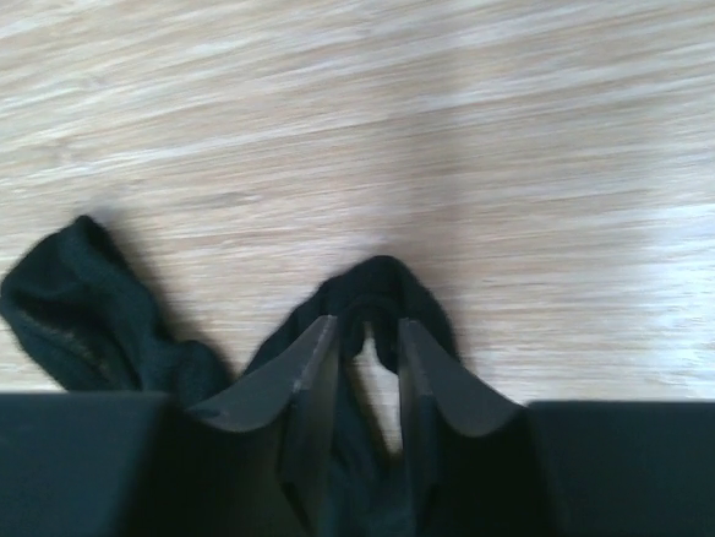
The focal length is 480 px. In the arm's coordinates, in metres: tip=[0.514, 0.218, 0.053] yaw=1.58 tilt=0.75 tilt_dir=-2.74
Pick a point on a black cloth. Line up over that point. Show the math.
Black cloth: pixel (74, 303)
Going straight down, the gripper lands at: (387, 311)
Gap right in the image ≈ -0.139 m
Gap up in the image ≈ -0.009 m
Image right, in the arm's axes = (cos(yaw), sin(yaw)) = (cos(1.58), sin(1.58)) = (-0.009, 1.000)
Image up, in the arm's axes = (-sin(yaw), cos(yaw)) = (-1.000, -0.009)
Move = gap right × image right + gap up × image up = -0.139 × (-0.009, 1.000) + (-0.009) × (-1.000, -0.009) = (0.010, -0.139) m
New position = tip + move = (0.514, 0.218) + (0.010, -0.139) = (0.524, 0.079) m
Distance to move = √(0.010² + (-0.139)²) = 0.139 m
Lined up before the move (within 0.02 m)? 0.139 ≥ 0.02, so no
